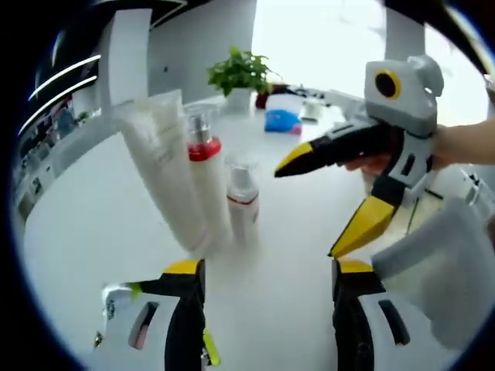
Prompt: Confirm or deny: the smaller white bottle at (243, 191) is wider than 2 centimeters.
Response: yes

